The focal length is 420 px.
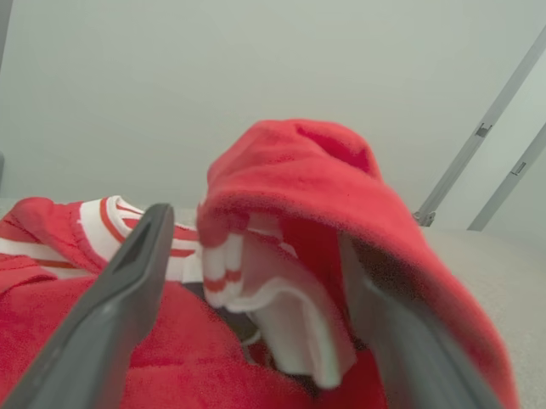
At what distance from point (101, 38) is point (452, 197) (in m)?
0.953

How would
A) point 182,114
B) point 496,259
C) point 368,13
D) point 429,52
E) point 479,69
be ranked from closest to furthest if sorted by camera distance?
1. point 496,259
2. point 182,114
3. point 368,13
4. point 429,52
5. point 479,69

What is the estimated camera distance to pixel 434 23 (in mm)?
819

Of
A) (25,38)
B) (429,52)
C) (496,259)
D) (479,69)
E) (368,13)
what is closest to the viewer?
(25,38)

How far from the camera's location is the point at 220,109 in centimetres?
68.4

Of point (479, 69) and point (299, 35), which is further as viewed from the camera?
point (479, 69)

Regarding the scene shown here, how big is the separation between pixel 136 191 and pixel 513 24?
3.009 feet

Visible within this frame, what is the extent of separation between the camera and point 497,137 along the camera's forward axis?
1071 millimetres

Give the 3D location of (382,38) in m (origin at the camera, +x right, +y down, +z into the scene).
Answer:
(0.203, -0.309, 0.773)

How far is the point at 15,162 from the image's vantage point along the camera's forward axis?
562 millimetres

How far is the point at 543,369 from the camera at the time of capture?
36.2cm

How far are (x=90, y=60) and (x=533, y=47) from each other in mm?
1040

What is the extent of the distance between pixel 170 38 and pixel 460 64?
686 millimetres

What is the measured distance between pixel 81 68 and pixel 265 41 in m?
0.279

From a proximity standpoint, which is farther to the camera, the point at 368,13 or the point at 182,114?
the point at 368,13

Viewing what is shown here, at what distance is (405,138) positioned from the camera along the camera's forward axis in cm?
100.8

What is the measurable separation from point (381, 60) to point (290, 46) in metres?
0.224

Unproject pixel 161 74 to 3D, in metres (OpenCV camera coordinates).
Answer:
(-0.162, -0.190, 0.595)

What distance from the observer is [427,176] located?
1164mm

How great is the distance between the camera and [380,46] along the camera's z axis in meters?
0.784

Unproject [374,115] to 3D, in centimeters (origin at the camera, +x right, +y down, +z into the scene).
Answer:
(21.5, -19.1, 89.9)

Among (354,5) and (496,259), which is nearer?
(496,259)

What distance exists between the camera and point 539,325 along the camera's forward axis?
1.446 ft
